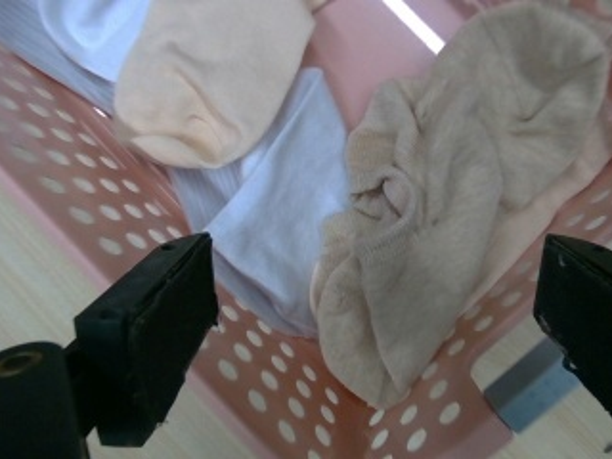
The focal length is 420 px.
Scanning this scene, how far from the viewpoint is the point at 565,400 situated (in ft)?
0.669

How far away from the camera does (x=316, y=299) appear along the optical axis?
0.200 m

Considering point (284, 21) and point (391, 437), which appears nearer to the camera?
point (391, 437)

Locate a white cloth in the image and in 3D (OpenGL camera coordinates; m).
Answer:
[270,209], at (-0.015, 0.009, -0.184)

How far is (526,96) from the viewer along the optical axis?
18.0 centimetres

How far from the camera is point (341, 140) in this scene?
198mm

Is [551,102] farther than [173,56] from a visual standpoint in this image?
No

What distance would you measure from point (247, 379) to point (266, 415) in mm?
15

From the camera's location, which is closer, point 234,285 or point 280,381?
point 280,381

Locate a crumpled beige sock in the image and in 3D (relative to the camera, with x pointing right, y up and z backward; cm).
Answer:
[440,209], at (6.2, 0.9, -18.6)

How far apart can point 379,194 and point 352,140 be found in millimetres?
29

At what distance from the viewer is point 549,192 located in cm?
18.6

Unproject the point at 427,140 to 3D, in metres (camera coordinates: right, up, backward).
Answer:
(0.056, 0.041, -0.188)

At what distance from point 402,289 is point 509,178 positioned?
0.232 feet

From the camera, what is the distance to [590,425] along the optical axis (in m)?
0.203

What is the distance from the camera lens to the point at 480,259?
188mm

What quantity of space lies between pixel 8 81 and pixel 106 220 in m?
0.083

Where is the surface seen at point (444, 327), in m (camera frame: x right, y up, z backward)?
(0.063, -0.045, -0.184)

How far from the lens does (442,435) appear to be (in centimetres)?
13.6

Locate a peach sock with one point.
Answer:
[213,65]
